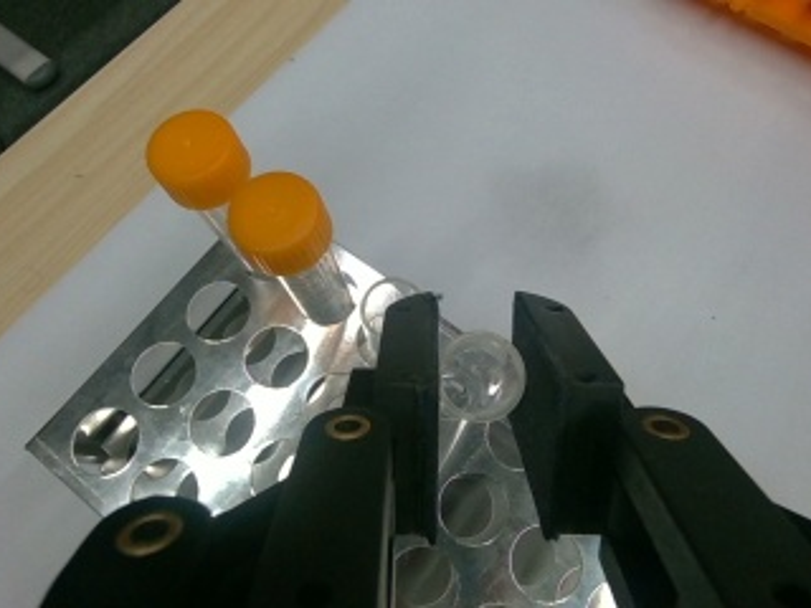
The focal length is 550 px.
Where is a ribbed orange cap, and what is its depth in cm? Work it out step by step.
Pixel: (196, 155)
Opposite edges: (162, 184), (236, 135)
Size in the image = √((236 − 162)² + (184 − 135)²) = 89 px
Physical size ≈ 2.0 cm
Depth = focal length × physical size / size in the image = 550 × 2.0 / 89 = 12.4 cm
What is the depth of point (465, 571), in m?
0.144
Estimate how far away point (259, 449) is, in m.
0.153
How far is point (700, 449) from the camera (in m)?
0.068
